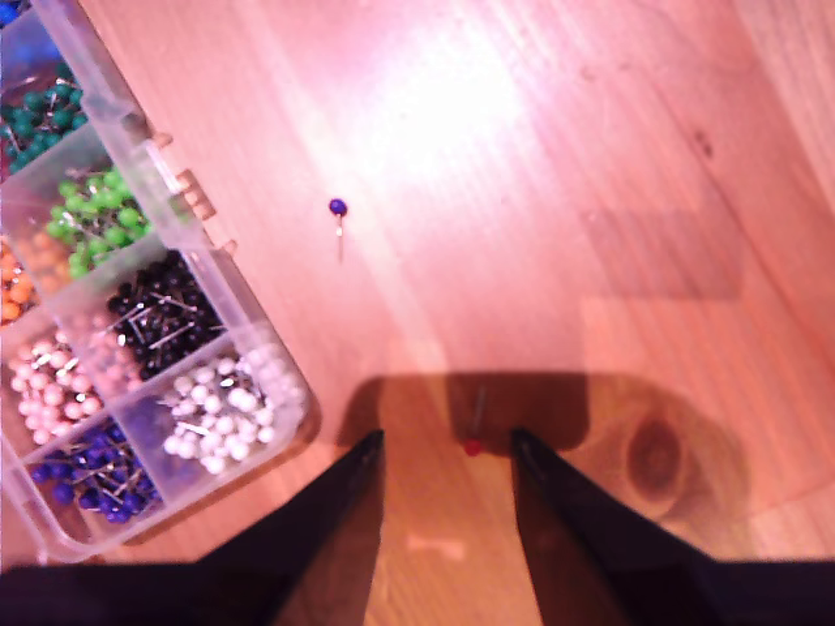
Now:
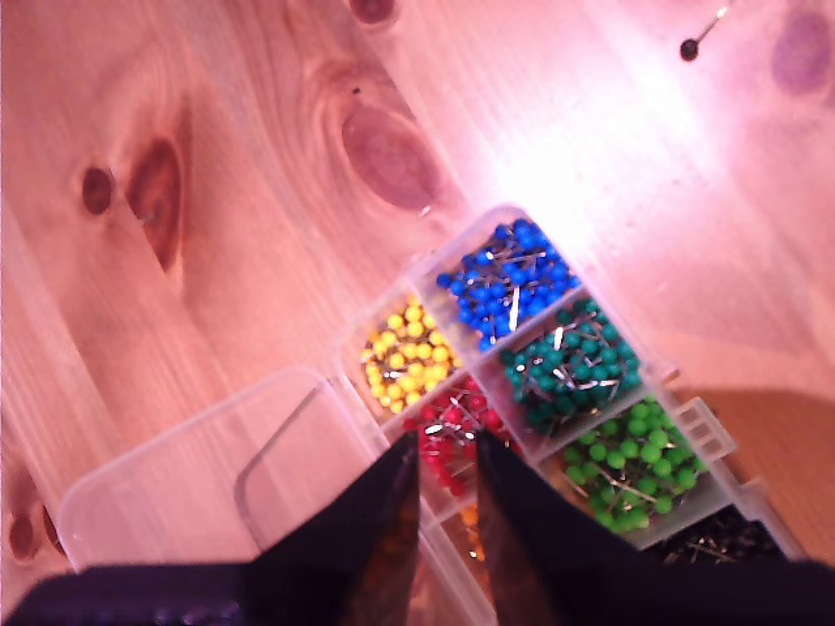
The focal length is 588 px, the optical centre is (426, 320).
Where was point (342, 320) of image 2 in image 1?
out of view
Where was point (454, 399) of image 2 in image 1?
out of view
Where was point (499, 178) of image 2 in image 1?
out of view
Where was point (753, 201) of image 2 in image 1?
out of view
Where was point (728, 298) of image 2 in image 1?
[216, 65]
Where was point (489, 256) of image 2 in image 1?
out of view
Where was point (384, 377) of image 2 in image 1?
out of view
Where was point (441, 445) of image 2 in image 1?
out of view
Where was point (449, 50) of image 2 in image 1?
out of view
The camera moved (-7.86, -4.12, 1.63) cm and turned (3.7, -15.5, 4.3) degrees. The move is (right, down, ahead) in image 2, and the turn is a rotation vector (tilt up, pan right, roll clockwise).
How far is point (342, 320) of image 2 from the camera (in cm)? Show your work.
In image 1: out of view, so can't triangulate
Estimated depth ≈ 16.3 cm
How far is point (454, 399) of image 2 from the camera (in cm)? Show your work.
In image 1: out of view, so can't triangulate
Estimated depth ≈ 14.5 cm
